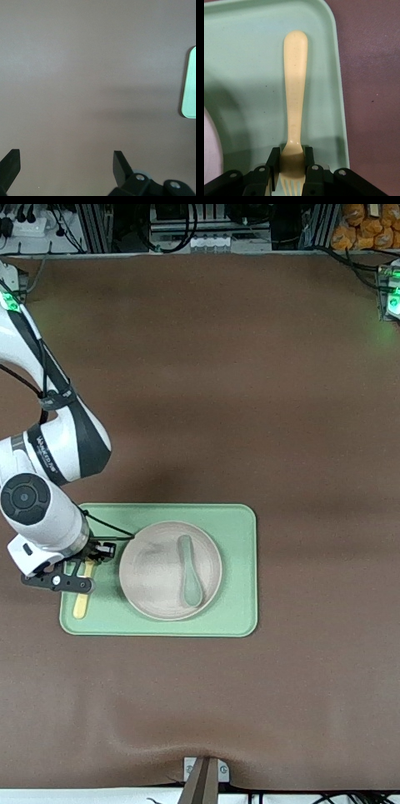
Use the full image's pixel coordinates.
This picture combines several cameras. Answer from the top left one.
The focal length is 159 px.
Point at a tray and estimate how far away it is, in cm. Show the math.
Location: (194, 82)
Edges: (193, 47), (193, 118)
Apparent span = 118 - 47 = 71 px
Real span ≈ 25.8 cm
Depth = focal length × real span / apparent span = 159 × 25.8 / 71 = 57.8 cm
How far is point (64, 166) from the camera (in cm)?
64.4
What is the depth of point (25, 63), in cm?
58.3
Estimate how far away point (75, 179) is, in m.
0.652
